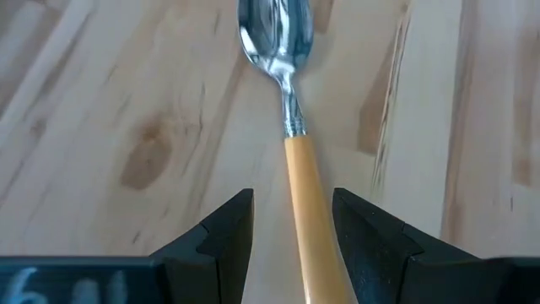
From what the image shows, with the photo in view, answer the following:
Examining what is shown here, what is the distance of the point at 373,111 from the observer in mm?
157

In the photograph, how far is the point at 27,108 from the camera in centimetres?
12.3

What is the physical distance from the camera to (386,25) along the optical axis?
0.175 m

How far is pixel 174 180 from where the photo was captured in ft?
0.419

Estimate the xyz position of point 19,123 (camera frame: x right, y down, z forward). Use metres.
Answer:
(-0.113, -0.014, 0.121)

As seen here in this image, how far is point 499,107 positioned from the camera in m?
0.177

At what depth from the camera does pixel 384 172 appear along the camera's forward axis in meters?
0.149

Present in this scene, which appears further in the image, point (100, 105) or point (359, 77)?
point (359, 77)

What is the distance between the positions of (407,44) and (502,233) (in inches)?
4.95

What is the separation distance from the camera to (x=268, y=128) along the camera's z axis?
14.2 cm

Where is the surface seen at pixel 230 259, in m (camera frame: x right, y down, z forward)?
(-0.010, 0.026, 0.067)

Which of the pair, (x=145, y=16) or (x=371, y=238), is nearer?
(x=371, y=238)

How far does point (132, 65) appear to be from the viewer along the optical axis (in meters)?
0.137

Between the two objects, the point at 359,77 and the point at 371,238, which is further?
the point at 359,77

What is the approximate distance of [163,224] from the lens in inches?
4.81

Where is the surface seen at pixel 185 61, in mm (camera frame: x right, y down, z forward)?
(-45, -49, 143)

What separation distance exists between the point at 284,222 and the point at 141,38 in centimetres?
12.0

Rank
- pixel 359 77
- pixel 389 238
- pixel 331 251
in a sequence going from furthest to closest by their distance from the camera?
pixel 359 77 > pixel 331 251 > pixel 389 238

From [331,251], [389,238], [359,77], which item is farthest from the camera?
[359,77]

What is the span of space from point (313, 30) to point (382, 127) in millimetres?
68

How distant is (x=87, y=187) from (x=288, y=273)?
9.8cm

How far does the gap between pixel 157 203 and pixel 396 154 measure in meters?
0.128

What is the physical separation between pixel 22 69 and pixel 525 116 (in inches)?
11.42
